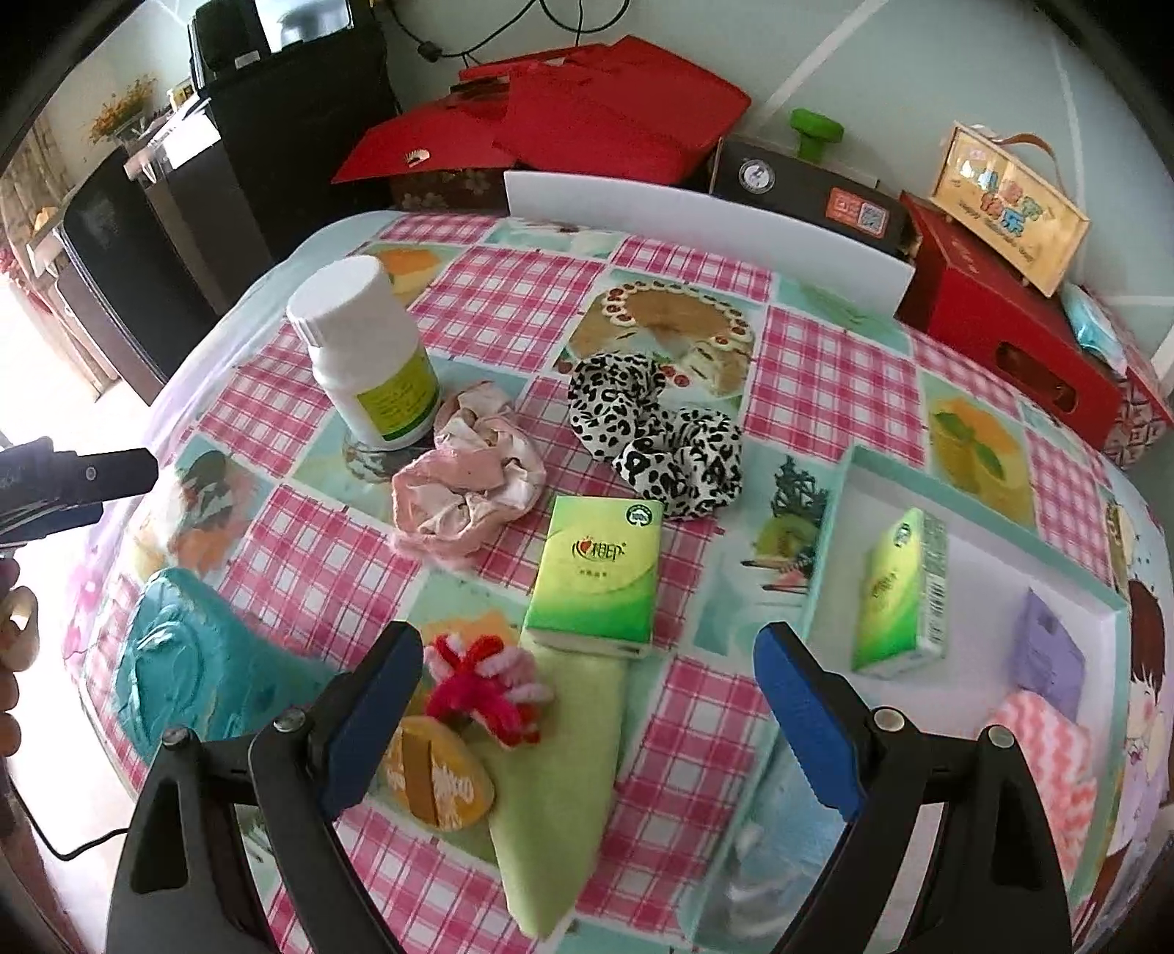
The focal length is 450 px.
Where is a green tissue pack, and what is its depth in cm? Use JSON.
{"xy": [593, 601], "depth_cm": 16.1}
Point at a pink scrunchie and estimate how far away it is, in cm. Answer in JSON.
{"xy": [483, 475], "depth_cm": 19.6}
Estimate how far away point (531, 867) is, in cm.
11.6
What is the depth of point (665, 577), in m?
0.19
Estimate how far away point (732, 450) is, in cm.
19.8
